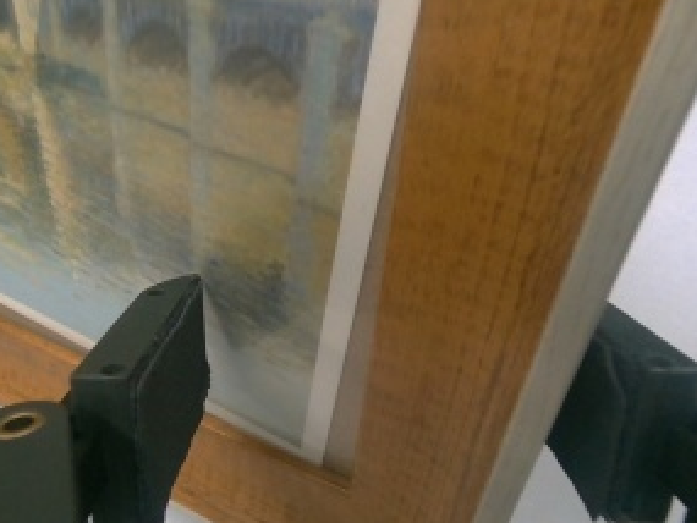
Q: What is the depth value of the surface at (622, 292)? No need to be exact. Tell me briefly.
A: Maybe 17 cm.
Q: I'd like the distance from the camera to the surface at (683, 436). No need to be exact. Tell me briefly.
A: Roughly 7 cm from the viewpoint.
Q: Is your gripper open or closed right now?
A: My gripper is open, with its fingers apart.
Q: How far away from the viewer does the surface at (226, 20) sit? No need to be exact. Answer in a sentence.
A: The camera is 7 cm from the surface at (226, 20).
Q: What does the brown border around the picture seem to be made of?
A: It seems to be made of wood.
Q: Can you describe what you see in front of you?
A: I see the corner of a framed picture in soft blues and yellows, with a pale surface behind it. My two dark gripper fingers are on either side of the frame's edge, one in front of the picture and the other beyond the frame's outer side.
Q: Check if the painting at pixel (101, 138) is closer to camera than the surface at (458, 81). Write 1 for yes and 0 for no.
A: 0
